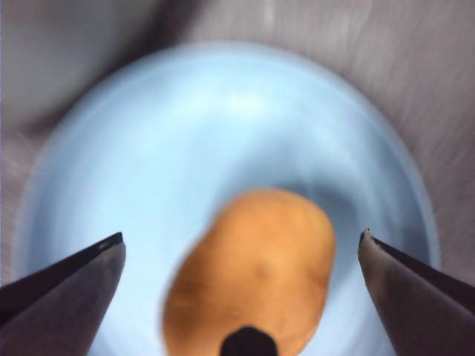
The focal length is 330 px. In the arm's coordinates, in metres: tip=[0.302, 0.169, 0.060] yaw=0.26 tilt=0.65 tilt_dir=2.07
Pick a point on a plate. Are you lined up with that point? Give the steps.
Plate: pixel (148, 162)
Spot straight below the gripper: (243, 241)
Offset right in the image ≈ -0.060 m
Offset up in the image ≈ 0.046 m
Image right, in the arm's axes = (cos(yaw), sin(yaw)) = (cos(0.26), sin(0.26)) = (0.966, 0.257)
Image up, in the arm's axes = (-sin(yaw), cos(yaw)) = (-0.257, 0.966)
Move = offset right × image right + offset up × image up = -0.060 × (0.966, 0.257) + 0.046 × (-0.257, 0.966) = (-0.070, 0.029) m
New position = tip + move = (0.302, 0.169) + (-0.070, 0.029) = (0.232, 0.198) m
Length of the move = √((-0.070)² + 0.029²) = 0.076 m
Lined up (within 0.02 m)? 0.076 ≥ 0.02, so no
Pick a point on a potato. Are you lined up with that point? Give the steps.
Potato: pixel (253, 271)
Spot straight below the gripper: (243, 241)
Offset right in the image ≈ 0.005 m
Offset up in the image ≈ -0.011 m
Image right, in the arm's axes = (cos(yaw), sin(yaw)) = (cos(0.26), sin(0.26)) = (0.966, 0.257)
Image up, in the arm's axes = (-sin(yaw), cos(yaw)) = (-0.257, 0.966)
Move = offset right × image right + offset up × image up = 0.005 × (0.966, 0.257) + (-0.011) × (-0.257, 0.966) = (0.008, -0.009) m
New position = tip + move = (0.302, 0.169) + (0.008, -0.009) = (0.310, 0.160) m
Length of the move = √(0.008² + (-0.009)²) = 0.012 m
Lined up (within 0.02 m)? 0.012 < 0.02, so yes
